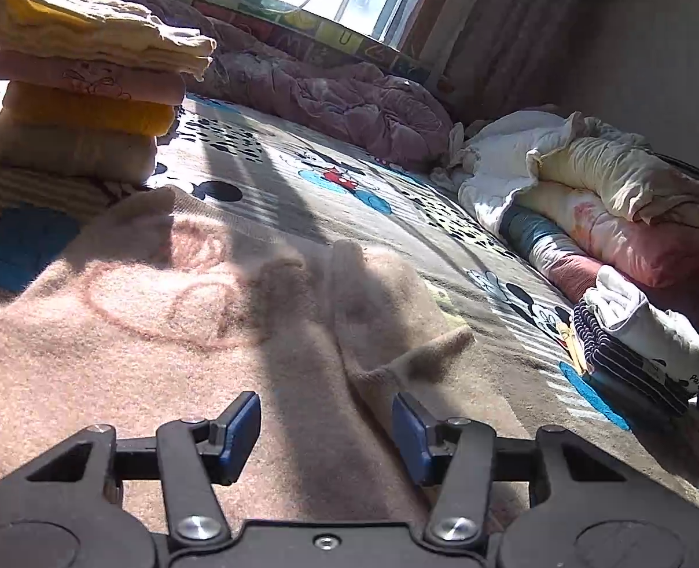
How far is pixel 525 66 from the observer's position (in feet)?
5.681

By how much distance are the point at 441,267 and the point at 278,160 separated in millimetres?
378

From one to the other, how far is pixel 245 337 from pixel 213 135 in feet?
2.086

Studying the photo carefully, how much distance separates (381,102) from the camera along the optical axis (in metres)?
1.539

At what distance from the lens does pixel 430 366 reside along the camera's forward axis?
0.311 metres

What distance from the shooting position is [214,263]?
329 millimetres

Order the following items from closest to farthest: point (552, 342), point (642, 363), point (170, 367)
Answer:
point (170, 367)
point (642, 363)
point (552, 342)

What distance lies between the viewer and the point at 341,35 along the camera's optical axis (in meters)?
1.587

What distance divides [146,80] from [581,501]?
18.42 inches

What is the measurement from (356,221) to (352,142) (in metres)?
0.926

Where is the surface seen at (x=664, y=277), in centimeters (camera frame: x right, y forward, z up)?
(62.4, 68.7, 2.1)

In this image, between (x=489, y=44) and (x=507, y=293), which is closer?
(x=507, y=293)

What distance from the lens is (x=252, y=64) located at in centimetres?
135.6

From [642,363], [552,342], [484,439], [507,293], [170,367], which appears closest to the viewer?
[484,439]

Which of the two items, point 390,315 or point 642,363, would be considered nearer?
point 390,315

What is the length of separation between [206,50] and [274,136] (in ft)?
1.985

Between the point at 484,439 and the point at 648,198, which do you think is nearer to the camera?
the point at 484,439

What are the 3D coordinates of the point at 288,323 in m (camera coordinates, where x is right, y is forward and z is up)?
(-0.043, 0.301, -0.028)

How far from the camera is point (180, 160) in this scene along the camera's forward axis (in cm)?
55.9

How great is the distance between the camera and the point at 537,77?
1.772 m

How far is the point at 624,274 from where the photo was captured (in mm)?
760

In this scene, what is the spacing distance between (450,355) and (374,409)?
9.8 cm

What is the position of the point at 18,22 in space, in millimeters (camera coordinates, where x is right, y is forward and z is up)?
(-294, 248, 243)
